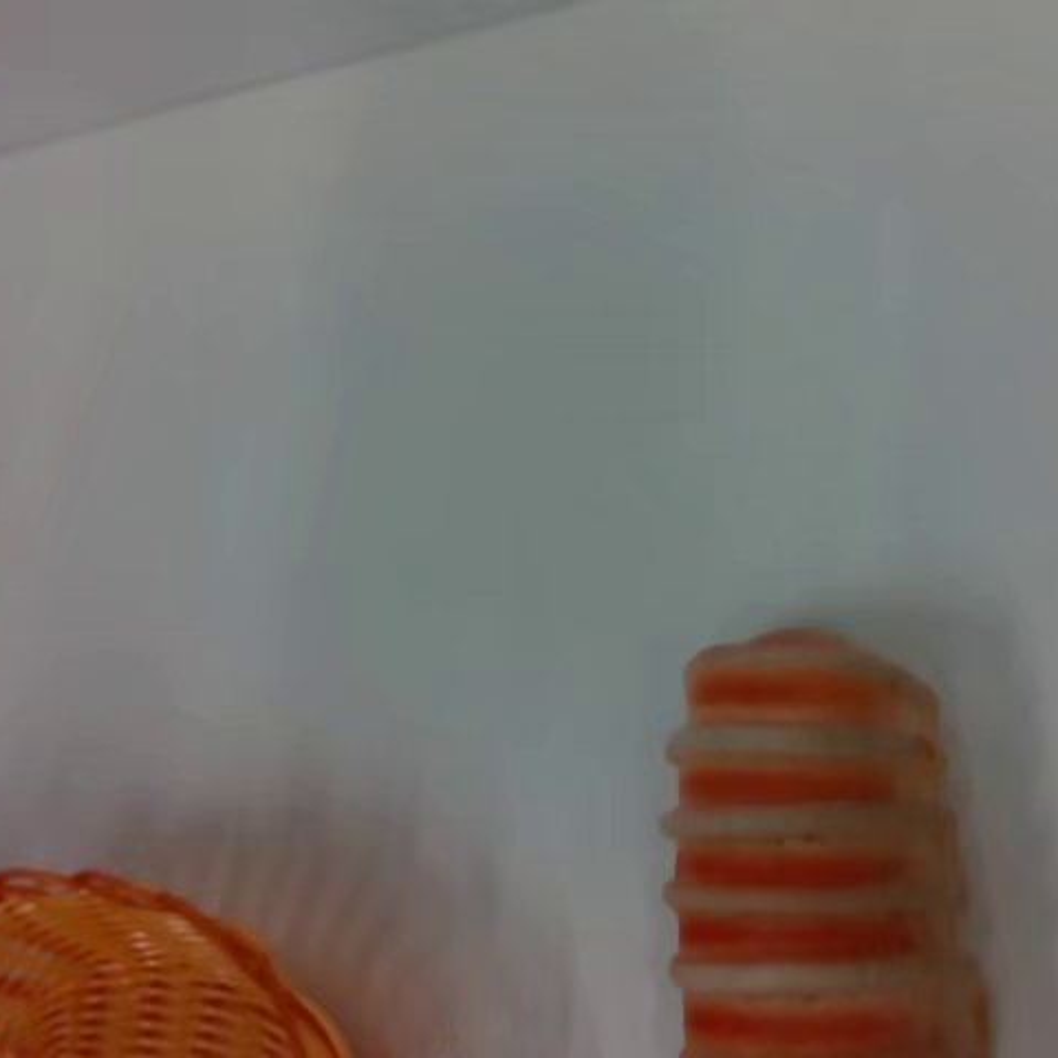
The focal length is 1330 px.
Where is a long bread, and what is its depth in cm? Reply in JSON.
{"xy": [812, 865], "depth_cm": 26.2}
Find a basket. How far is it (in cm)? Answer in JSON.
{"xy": [78, 975], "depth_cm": 37.1}
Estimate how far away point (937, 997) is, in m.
0.256
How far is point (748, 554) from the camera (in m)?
0.333
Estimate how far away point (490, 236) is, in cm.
39.5
